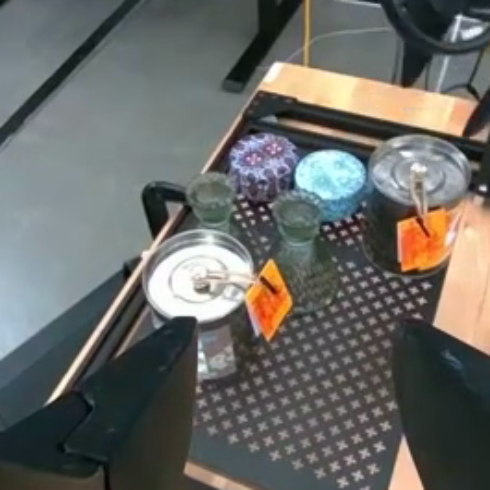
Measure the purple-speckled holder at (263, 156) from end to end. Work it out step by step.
Physical span ≈ 5.8 cm
Edge pixels: (230, 167), (294, 167)
Span in pixels = 294 - 230 = 64 px
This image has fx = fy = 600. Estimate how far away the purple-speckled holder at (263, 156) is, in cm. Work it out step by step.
Depth = focal length · physical span / span in pixels = 600 · 5.8 / 64 = 54.4 cm
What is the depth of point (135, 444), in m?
0.066
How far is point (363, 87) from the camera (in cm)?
88.6
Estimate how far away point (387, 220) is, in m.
0.464
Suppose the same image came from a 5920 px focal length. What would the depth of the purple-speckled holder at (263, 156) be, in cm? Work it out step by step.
Depth = focal length · physical span / span in pixels = 5920 · 5.8 / 64 = 536.5 cm
